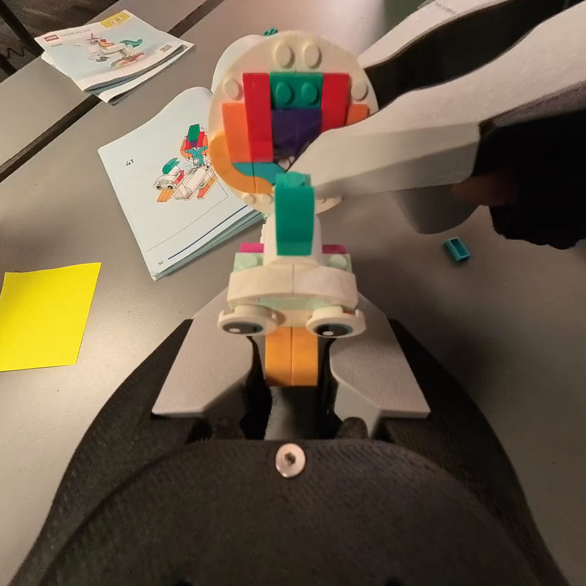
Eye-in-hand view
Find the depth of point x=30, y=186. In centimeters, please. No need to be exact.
It's about 24cm away.
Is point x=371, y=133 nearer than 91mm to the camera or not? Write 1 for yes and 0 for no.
1
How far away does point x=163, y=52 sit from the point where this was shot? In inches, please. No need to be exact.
That's 11in.
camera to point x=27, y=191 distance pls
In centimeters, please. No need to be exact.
Around 23cm.
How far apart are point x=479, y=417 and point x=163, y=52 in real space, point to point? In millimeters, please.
440mm or so.
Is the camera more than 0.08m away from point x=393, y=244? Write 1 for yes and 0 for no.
1
